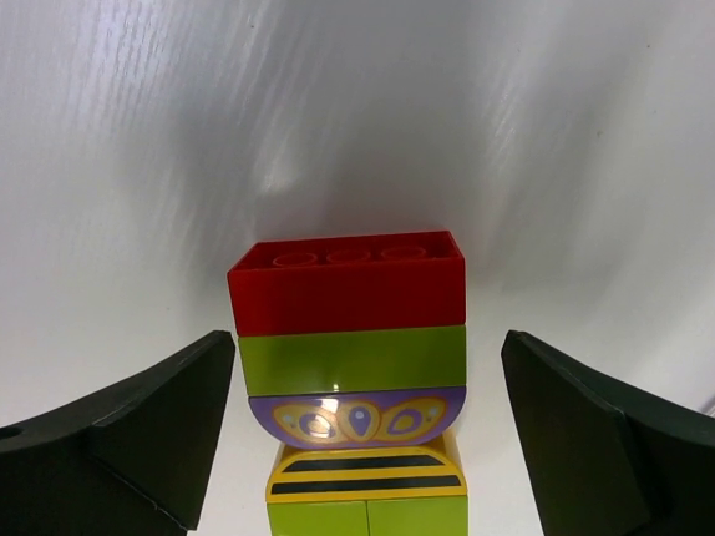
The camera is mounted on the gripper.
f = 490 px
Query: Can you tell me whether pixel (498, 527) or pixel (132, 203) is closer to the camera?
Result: Between pixel (498, 527) and pixel (132, 203), the one that comes first in depth is pixel (132, 203).
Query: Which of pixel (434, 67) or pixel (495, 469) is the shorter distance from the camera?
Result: Of pixel (434, 67) and pixel (495, 469), the one in front from the camera's view is pixel (434, 67).
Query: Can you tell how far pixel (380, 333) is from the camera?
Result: Pixel (380, 333) is at a depth of 0.133 meters.
